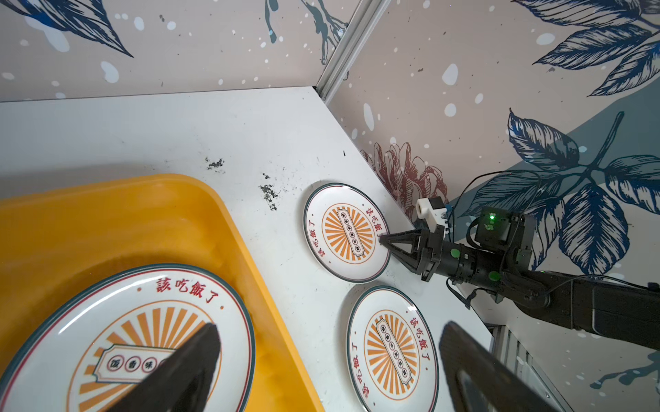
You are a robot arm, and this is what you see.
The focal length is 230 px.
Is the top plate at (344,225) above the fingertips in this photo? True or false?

True

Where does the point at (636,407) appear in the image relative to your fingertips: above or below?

Below

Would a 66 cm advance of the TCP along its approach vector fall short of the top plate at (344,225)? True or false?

False

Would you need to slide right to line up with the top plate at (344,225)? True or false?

True

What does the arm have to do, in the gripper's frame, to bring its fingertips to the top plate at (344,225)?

Right 3.1 cm, down 15.0 cm, forward 31.2 cm

